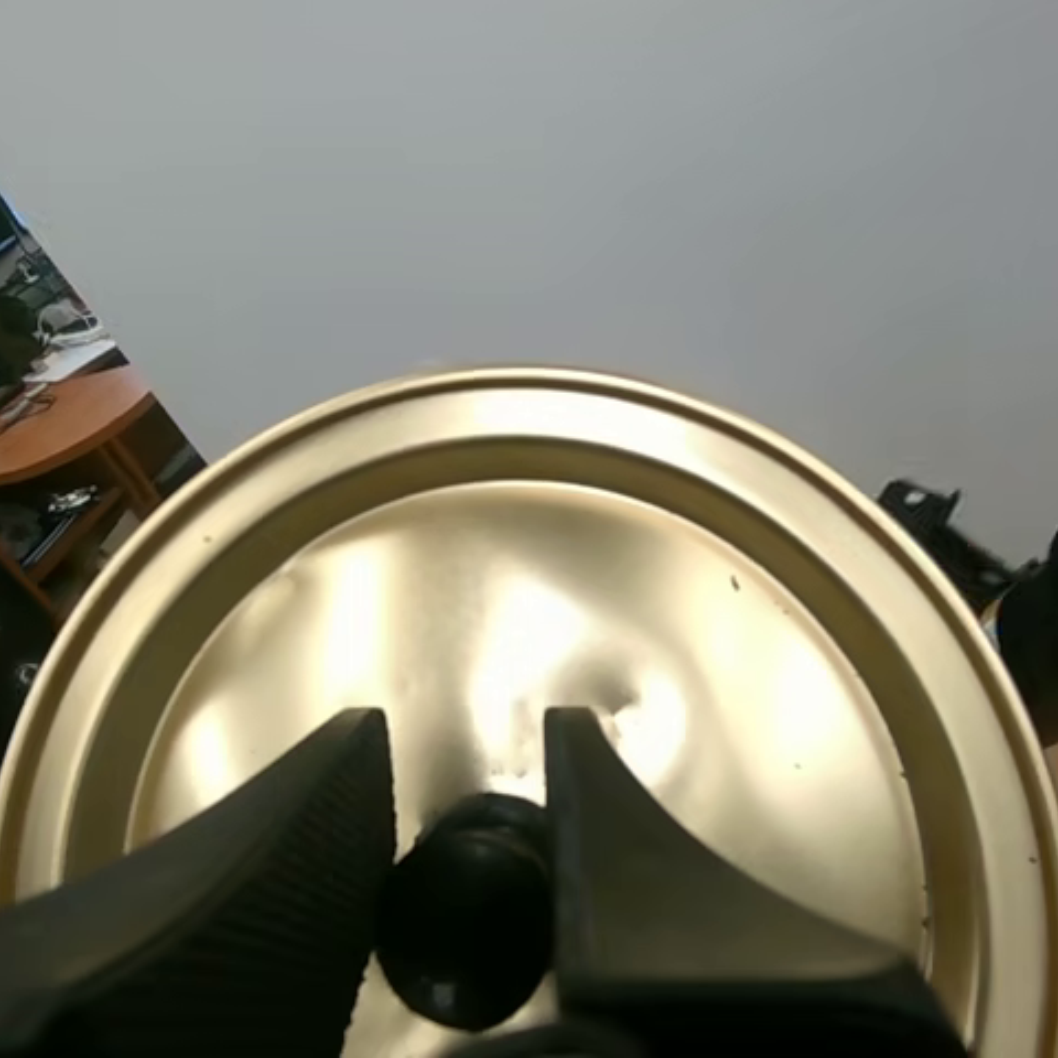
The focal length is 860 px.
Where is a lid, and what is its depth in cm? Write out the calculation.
Position in the image: (463, 552)
Endpoints: (76, 611), (1036, 749)
Size in pixels = sqrt((1036 - 76)^2 + (749 - 611)^2) = 970 px
Physical size ≈ 15.4 cm
Depth = focal length * physical size / size in pixels = 860 * 15.4 / 970 = 13.7 cm
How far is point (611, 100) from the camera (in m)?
0.396
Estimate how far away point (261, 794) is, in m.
0.090
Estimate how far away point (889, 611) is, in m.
0.133
